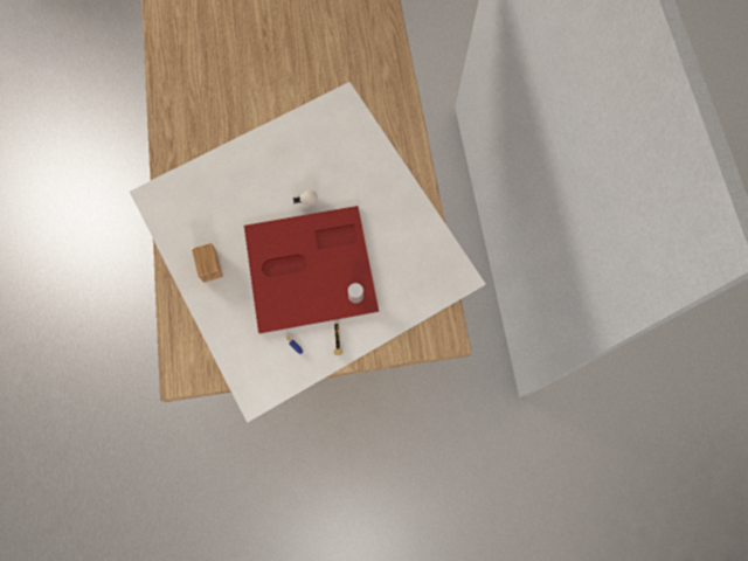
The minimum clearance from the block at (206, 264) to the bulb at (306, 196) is 15.2 centimeters.
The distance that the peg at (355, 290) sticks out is 3.2 centimeters.
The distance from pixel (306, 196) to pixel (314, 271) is 13.2 centimeters.
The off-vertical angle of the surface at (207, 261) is 90 deg.
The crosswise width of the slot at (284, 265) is 3.2 centimeters.
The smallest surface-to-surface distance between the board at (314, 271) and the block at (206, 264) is 4.6 centimeters.
